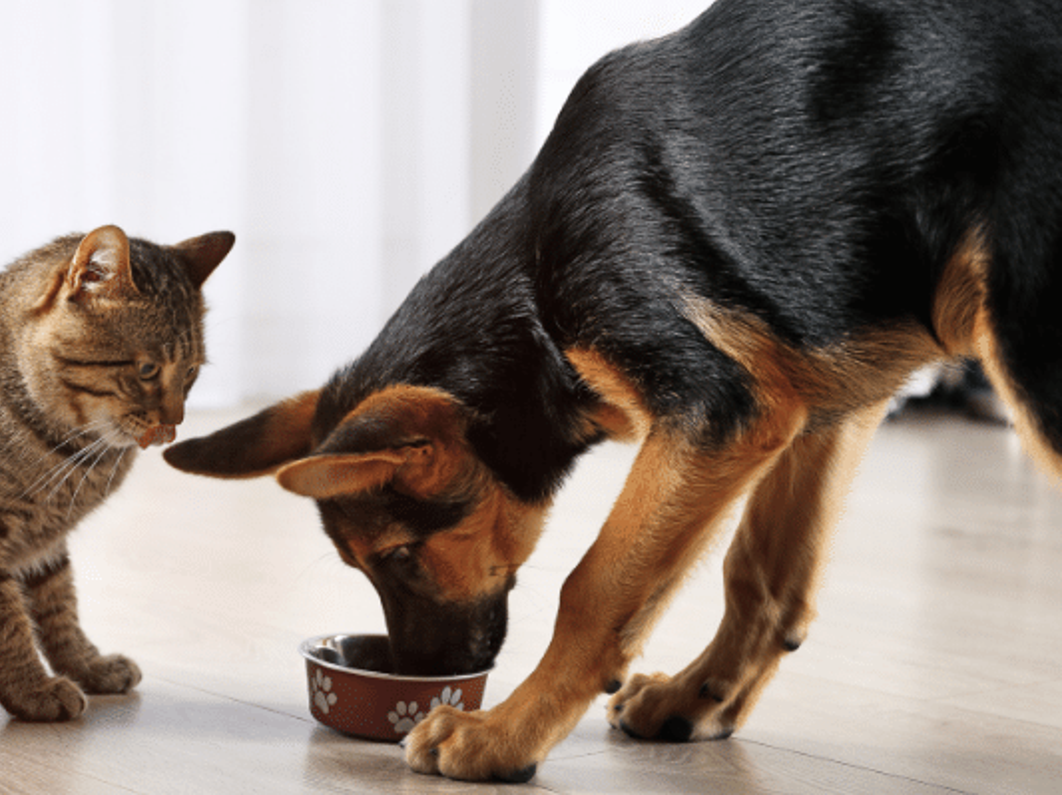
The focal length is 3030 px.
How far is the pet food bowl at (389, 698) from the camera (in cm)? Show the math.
Edges: (300, 652), (485, 689)
Physical span ≈ 11.4 cm
Apparent span = √((485 - 300)² + (689 - 652)²) = 189 px
Distance from the camera = focal length × physical span / apparent span = 3030 × 11.4 / 189 = 182.8 cm
